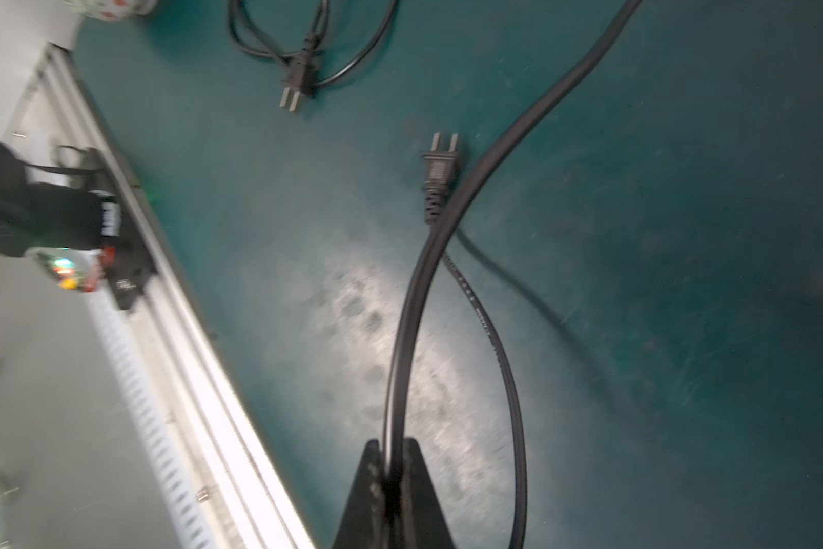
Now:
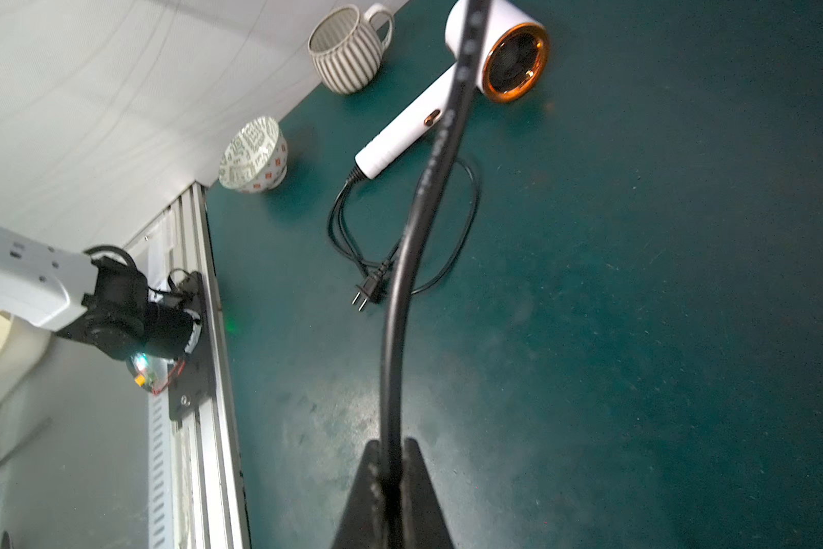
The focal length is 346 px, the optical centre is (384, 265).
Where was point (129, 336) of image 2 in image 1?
[13, 225]
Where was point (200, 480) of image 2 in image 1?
[171, 354]
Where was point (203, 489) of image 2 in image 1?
[177, 361]
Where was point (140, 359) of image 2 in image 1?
[61, 261]
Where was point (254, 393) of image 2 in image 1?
[201, 251]
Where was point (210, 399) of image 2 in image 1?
[155, 275]
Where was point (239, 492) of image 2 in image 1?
[216, 352]
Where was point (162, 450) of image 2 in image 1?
[121, 342]
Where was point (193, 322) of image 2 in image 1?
[104, 200]
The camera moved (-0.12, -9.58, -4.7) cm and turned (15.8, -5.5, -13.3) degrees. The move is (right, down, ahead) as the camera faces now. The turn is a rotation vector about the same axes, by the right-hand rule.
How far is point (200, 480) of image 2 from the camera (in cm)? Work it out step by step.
In image 1: (171, 354)
Lens distortion: small, but non-square pixels can throw off triangulation
Estimated depth ≈ 39.2 cm
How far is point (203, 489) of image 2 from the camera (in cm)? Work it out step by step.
In image 1: (177, 361)
Lens distortion: small, but non-square pixels can throw off triangulation
Estimated depth ≈ 38.6 cm
